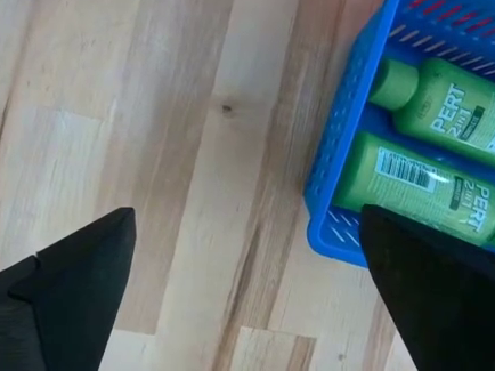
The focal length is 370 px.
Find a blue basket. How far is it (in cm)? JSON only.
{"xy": [444, 18], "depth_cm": 15.4}
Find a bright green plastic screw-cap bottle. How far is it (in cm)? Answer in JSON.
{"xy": [454, 109], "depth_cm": 16.6}
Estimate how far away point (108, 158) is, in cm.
18.2
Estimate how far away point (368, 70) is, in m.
0.133
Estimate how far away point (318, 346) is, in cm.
20.3
